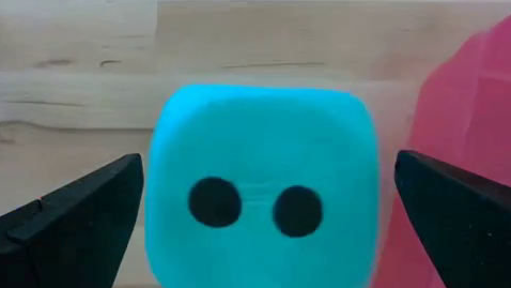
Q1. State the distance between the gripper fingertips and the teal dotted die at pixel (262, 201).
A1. 1.4 cm

